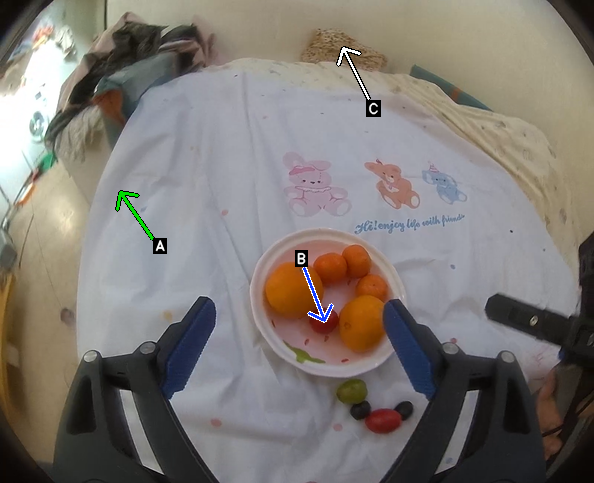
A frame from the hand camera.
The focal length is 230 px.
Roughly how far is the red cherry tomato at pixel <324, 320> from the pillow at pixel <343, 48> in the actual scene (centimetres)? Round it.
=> 166 centimeters
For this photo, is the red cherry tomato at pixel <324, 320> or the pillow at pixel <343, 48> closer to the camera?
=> the red cherry tomato
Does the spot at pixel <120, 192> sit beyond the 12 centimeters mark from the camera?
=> yes
